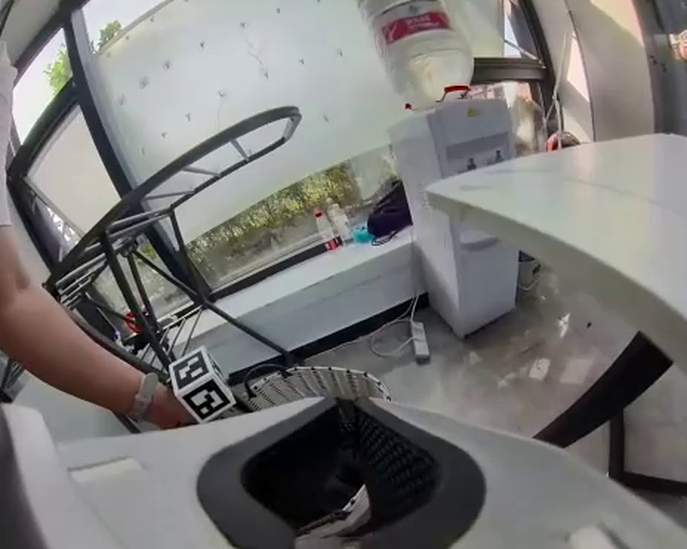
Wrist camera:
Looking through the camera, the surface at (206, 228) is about 1.076 m away.
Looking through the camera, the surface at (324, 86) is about 0.897 m away.
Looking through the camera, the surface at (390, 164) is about 1.158 m away.
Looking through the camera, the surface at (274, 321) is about 0.975 m away.
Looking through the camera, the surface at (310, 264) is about 1.101 m away.
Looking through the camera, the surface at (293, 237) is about 1.234 m away.
